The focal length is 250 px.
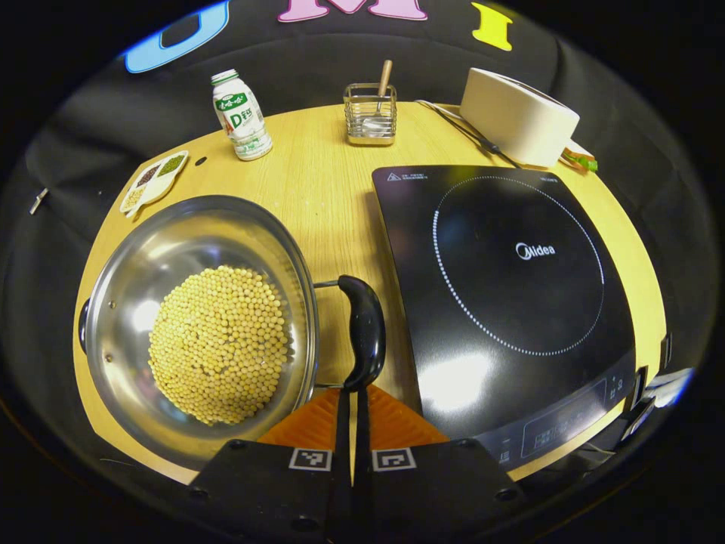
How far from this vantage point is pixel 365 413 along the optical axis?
0.098 m

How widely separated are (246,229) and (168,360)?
0.606ft

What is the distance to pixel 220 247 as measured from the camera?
0.227 metres

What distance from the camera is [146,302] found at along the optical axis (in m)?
0.203

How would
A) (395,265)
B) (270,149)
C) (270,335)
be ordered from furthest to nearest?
(270,149), (270,335), (395,265)

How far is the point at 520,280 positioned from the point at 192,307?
31.9cm

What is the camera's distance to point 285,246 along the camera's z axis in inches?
6.73

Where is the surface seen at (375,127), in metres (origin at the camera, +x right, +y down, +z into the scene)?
(0.023, -0.253, 0.311)

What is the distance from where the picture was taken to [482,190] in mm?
209

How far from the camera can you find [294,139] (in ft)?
1.217

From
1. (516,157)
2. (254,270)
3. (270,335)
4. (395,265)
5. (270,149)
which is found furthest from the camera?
(270,149)

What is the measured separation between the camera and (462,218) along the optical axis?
0.194 metres

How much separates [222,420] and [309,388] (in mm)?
129

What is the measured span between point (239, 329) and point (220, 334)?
0.075 feet

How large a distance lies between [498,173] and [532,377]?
0.233 meters

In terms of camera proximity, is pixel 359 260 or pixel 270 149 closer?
pixel 359 260

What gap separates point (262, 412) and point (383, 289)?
172mm

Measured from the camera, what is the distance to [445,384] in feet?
0.448

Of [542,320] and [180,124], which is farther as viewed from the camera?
[180,124]

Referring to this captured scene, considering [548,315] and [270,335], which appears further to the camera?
[270,335]

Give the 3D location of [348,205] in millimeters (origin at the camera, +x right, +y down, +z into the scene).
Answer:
(-16, -90, 280)

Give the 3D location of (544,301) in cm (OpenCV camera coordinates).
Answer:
(14.9, 2.6, 15.6)

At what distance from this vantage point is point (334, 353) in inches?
7.85
